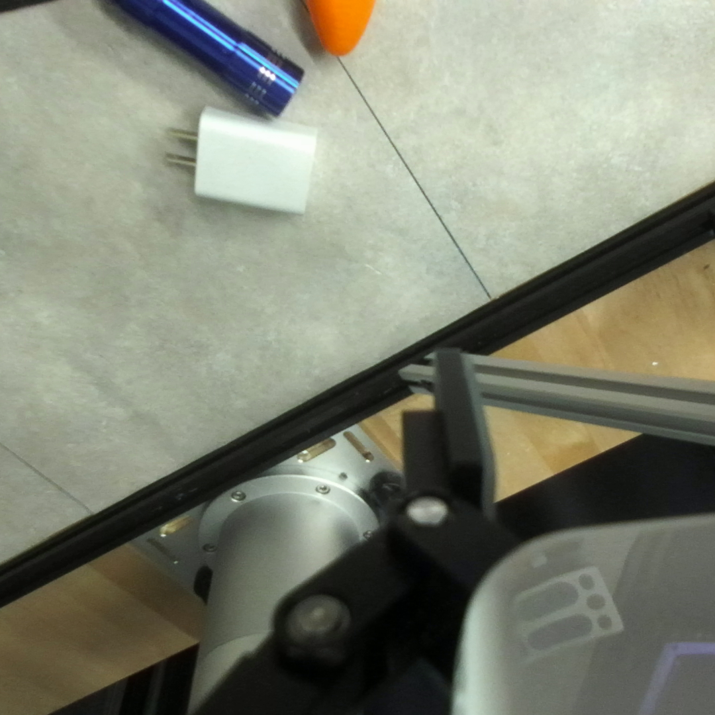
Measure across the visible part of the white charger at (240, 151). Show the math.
Real size ≈ 3.9 cm
Edge pixels: (232, 201), (247, 117)
Size in pixels = √((247 − 232)² + (201 − 117)²) = 85 px
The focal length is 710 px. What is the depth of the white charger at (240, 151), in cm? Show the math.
Distance = focal length × real size ÷ size in pixels = 710 × 3.9 ÷ 85 = 32.6 cm
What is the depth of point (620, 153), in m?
0.361
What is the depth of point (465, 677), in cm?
7.2
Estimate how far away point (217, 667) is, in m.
0.373
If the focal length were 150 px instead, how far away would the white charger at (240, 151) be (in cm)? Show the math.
Distance = focal length × real size ÷ size in pixels = 150 × 3.9 ÷ 85 = 6.9 cm
